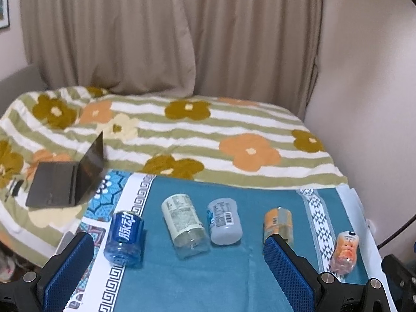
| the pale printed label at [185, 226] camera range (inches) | 13.2 |
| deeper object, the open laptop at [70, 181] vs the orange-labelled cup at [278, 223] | open laptop |
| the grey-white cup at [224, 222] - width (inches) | 2.2 |
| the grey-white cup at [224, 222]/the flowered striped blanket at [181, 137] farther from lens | flowered striped blanket |
